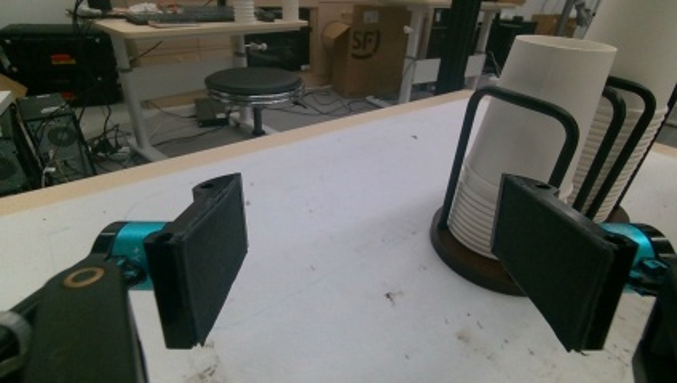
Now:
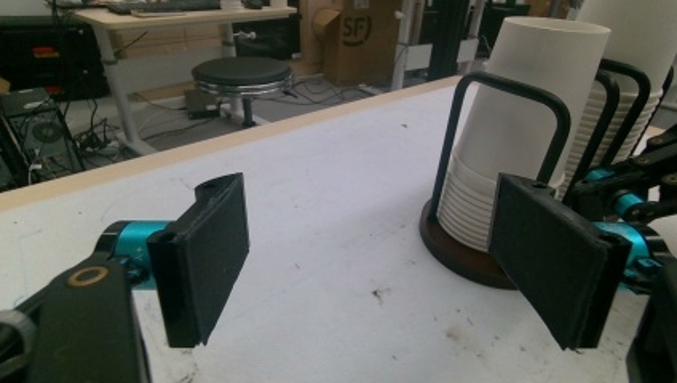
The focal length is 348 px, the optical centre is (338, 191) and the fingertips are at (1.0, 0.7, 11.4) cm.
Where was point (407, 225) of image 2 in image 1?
[419, 232]
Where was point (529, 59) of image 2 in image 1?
[539, 75]
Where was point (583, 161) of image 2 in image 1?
[590, 174]
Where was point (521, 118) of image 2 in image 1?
[531, 131]
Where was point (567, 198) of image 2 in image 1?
[575, 209]
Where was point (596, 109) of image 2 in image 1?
[603, 124]
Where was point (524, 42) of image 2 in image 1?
[535, 59]
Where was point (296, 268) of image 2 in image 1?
[311, 270]
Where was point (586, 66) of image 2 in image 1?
[594, 82]
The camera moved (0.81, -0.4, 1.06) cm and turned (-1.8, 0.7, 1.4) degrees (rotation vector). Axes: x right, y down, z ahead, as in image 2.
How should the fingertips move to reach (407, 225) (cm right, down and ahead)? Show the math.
Same point in image 1: (419, 232)
Lens distortion: small
With the camera's turn undone = (419, 232) rotated by (1.8, -0.7, -1.4) degrees = (415, 219)
Shift in x = 415 - 407 = 8 px, too small to triangulate
Depth ~ 28.4 cm
Right of the camera = (x - centre x) * depth / focal length = (407 - 338) * 28.4 / 348 = 5.6 cm
Down from the camera = (y - centre y) * depth / focal length = (225 - 191) * 28.4 / 348 = 2.8 cm
Offset = (right, down, depth) - fingertips = (5.6, 2.8, 28.4) - (1.0, 0.7, 11.4) = (4.6, 2.1, 17.0) cm
Between the fingers? no
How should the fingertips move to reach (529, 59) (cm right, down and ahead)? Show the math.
Same point in image 1: (539, 75)
Lens distortion: small
With the camera's turn undone = (539, 75) rotated by (1.8, -0.7, -1.4) degrees = (533, 59)
Shift in x = 533 - 529 = 4 px, too small to triangulate
Depth ~ 18.5 cm
Right of the camera = (x - centre x) * depth / focal length = (529 - 338) * 18.5 / 348 = 10.2 cm
Down from the camera = (y - centre y) * depth / focal length = (59 - 191) * 18.5 / 348 = -7.0 cm
Offset = (right, down, depth) - fingertips = (10.2, -7.0, 18.5) - (1.0, 0.7, 11.4) = (9.2, -7.7, 7.1) cm
Between the fingers? no
